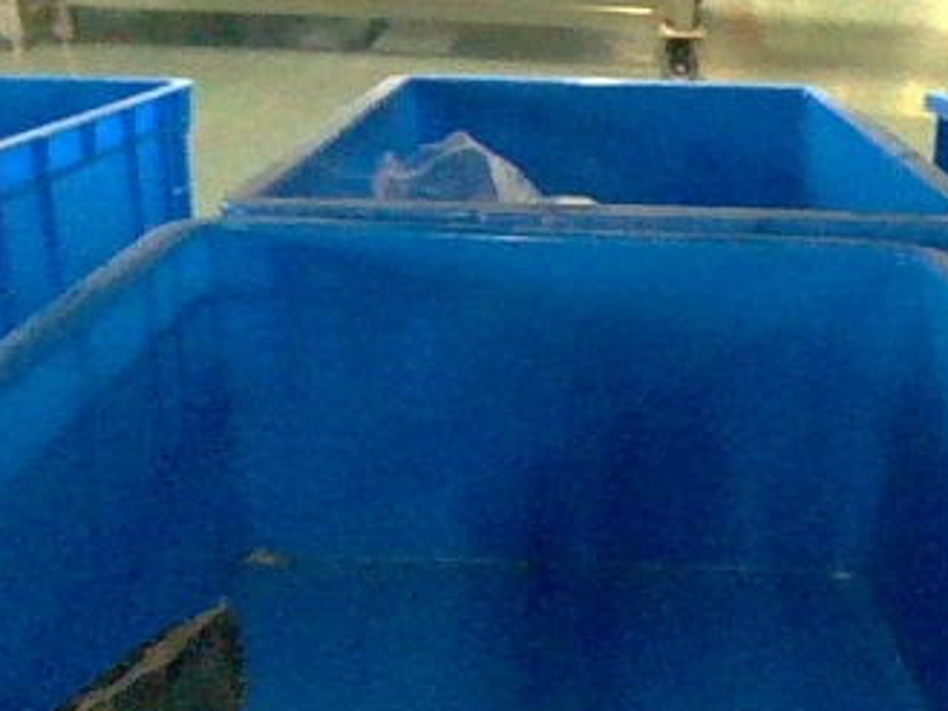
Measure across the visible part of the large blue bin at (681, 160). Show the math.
Real size ≈ 34.9 cm
Endpoints: (316, 138), (943, 176)
Size in the image = √((943 − 316)² + (176 − 138)²) = 628 px
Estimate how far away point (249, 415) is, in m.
0.506
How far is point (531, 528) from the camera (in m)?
0.529
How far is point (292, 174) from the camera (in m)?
0.574
